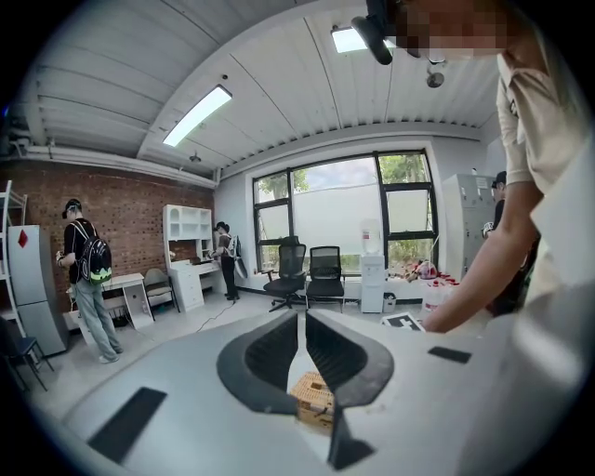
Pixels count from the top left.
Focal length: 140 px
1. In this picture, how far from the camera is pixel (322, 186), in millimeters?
2646 mm
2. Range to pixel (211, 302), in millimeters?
2401 mm
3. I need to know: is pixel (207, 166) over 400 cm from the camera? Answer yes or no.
No
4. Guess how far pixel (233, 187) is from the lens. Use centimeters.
306.7 cm
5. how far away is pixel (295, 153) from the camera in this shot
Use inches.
95.5 in
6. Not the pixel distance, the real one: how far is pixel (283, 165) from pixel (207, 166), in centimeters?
185.3 cm
